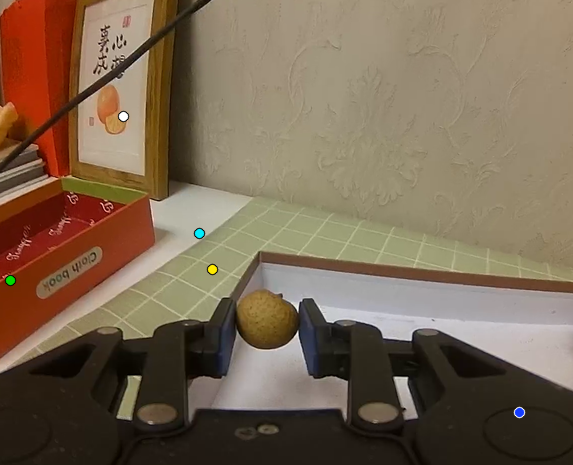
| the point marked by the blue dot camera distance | 5.5 centimeters |
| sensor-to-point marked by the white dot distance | 50.8 centimeters |
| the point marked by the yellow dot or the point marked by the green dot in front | the point marked by the green dot |
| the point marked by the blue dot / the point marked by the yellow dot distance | 32.1 centimeters |
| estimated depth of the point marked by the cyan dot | 42.8 centimeters |
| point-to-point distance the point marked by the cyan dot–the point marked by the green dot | 22.9 centimeters |
